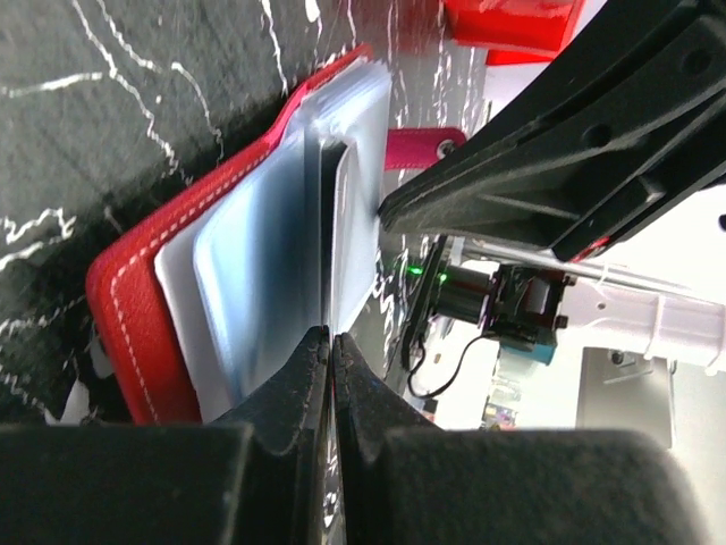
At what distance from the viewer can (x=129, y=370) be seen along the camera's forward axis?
8.7 cm

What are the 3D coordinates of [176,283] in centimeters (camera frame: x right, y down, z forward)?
(-3.5, 0.2, 9.0)

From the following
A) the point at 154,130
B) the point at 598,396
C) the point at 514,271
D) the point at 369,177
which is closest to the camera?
the point at 154,130

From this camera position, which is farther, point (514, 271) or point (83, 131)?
point (514, 271)

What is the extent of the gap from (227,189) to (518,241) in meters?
0.152

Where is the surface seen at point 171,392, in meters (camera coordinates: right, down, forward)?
(-0.039, 0.024, 0.098)

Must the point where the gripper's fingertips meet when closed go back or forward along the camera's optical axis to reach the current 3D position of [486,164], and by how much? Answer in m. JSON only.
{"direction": "forward", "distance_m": 0.036}

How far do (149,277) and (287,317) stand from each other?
61mm

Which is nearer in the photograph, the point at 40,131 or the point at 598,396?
the point at 40,131

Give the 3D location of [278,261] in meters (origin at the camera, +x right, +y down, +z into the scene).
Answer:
(-0.023, -0.003, 0.132)

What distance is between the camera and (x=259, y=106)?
133 mm

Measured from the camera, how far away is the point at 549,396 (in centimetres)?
270.4

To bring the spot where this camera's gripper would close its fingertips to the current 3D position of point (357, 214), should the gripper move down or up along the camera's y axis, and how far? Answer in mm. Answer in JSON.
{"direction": "up", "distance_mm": 40}

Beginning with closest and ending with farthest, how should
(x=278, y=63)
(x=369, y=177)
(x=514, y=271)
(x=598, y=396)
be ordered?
1. (x=278, y=63)
2. (x=369, y=177)
3. (x=514, y=271)
4. (x=598, y=396)

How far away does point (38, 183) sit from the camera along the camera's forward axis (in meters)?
0.075

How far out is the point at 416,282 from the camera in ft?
1.622

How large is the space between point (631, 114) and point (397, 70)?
0.121 m

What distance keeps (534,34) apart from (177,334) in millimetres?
302

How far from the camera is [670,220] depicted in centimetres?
76.4

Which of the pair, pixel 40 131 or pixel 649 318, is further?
pixel 649 318

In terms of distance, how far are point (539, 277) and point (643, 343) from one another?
114 mm

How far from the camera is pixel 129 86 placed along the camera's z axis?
8.8 cm

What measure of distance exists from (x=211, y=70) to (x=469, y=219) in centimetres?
13.1

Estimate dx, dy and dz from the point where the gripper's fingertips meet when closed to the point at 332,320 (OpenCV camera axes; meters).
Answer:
(0.000, -0.003, 0.012)

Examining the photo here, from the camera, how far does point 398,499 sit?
0.031 meters

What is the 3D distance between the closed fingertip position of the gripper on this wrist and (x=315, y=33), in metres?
0.095

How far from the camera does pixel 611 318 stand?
1.600 ft
